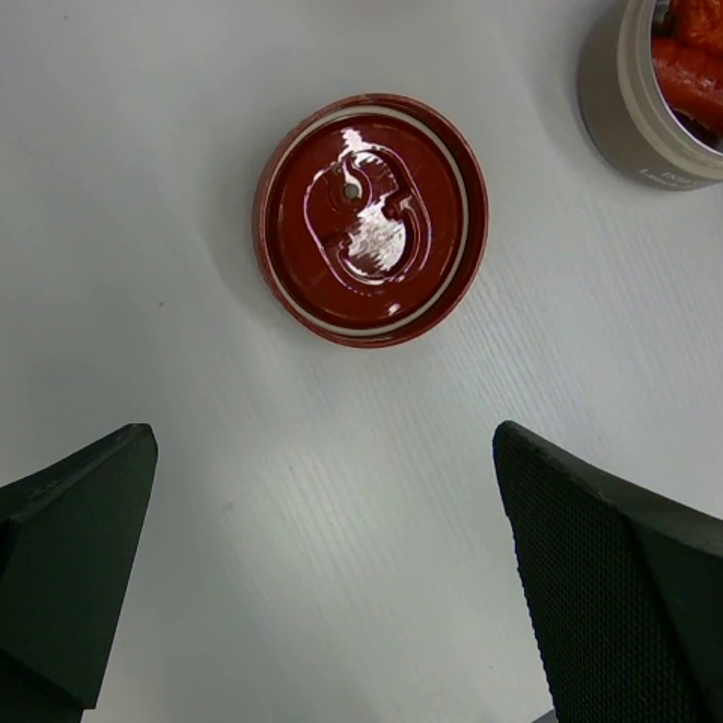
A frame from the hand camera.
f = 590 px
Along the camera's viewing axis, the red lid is 28.3 centimeters out.
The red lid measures 11.4 centimeters across.
